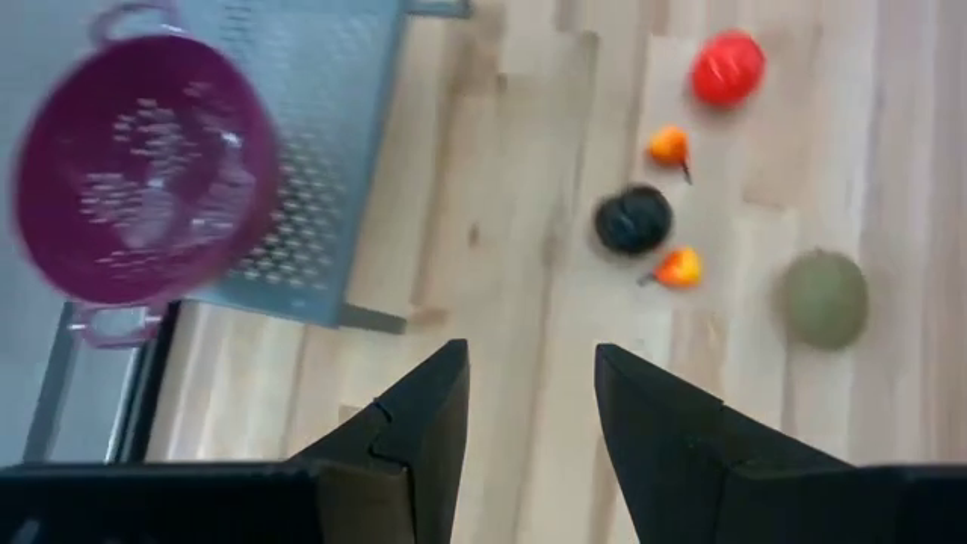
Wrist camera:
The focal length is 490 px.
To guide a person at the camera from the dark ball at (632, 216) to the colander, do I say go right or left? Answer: left
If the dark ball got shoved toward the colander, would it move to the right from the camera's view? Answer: no
